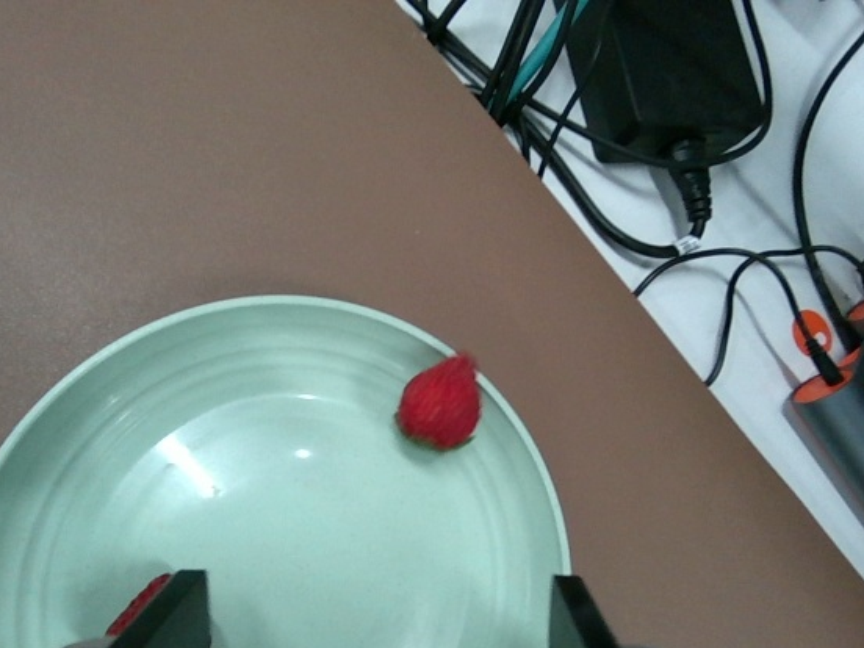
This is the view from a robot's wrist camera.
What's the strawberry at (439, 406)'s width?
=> Probably around 0.032 m.
